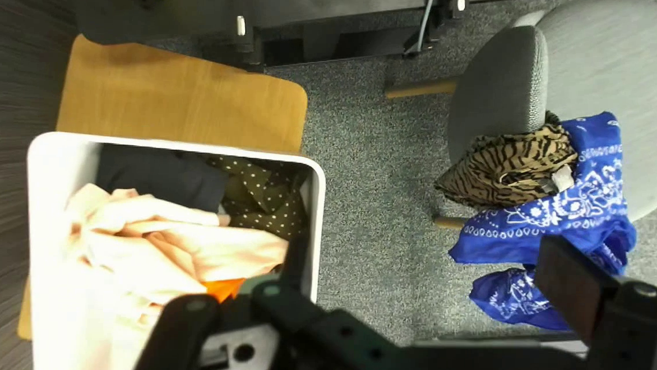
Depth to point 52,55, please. Around 80.9 cm.
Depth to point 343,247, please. Around 132.6 cm.
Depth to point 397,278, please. Around 134.4 cm.
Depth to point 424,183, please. Around 130.9 cm.
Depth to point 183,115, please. Around 58.1 cm.
